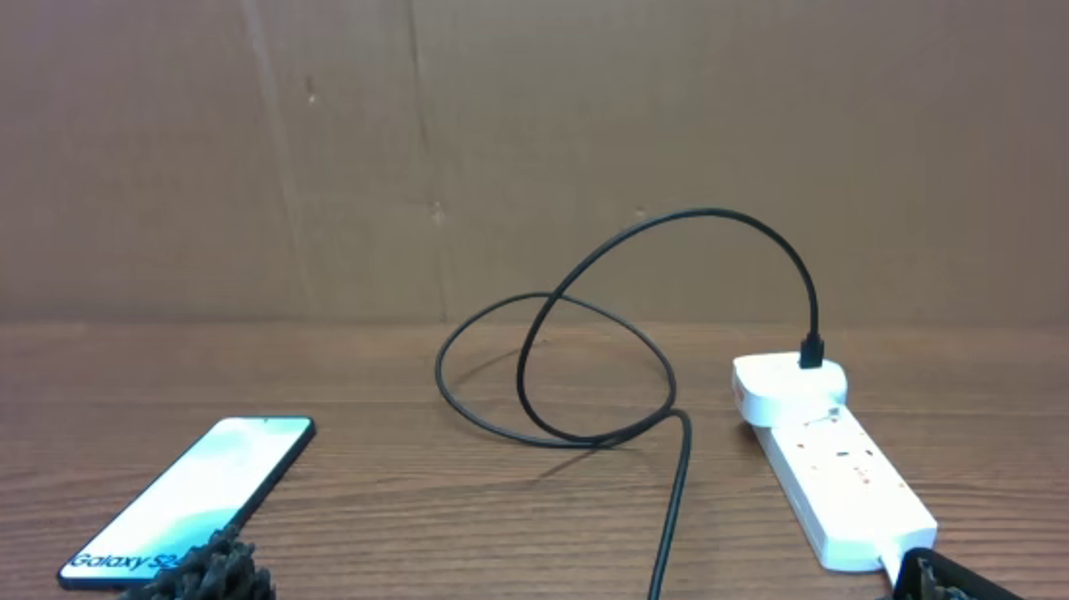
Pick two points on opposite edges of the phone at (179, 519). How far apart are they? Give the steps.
Physical size ≈ 15.7 cm
Endpoints: (106, 588), (291, 416)
Apparent size = √((291 − 106)² + (588 − 416)²) = 253 px
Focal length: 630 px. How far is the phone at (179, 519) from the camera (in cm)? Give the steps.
Distance from the camera = focal length × physical size ÷ apparent size = 630 × 15.7 ÷ 253 = 39.1 cm
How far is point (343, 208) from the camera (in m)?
0.601
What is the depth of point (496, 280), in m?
0.624
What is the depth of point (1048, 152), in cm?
53.9
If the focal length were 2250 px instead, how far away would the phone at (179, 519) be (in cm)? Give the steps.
Distance from the camera = focal length × physical size ÷ apparent size = 2250 × 15.7 ÷ 253 = 139.6 cm
